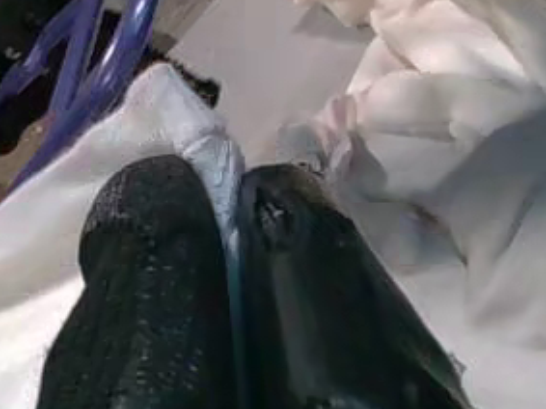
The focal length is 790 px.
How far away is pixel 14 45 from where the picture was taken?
231 mm

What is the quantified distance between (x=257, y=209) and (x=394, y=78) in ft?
0.733

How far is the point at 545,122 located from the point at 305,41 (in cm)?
24.1

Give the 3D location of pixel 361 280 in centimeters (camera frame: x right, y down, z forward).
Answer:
(0.7, 0.7, 7.0)

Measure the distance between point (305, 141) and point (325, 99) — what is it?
10.9 centimetres

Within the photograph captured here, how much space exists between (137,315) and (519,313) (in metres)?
0.158

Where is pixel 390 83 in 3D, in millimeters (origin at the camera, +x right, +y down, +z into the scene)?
(42, -45, 294)

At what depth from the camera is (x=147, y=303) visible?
6.5cm

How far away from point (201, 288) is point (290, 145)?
22.4 cm

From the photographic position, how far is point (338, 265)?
71 millimetres

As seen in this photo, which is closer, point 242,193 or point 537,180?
point 242,193

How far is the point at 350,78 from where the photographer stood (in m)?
0.385

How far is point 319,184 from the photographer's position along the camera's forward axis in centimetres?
8.7

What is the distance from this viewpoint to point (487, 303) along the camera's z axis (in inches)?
8.26

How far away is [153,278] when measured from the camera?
0.221 ft

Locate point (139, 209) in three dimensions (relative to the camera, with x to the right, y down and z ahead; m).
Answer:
(-0.014, 0.000, 0.078)

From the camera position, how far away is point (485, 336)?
20.4 cm

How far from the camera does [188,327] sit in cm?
6.4

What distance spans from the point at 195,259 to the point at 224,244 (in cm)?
1.2
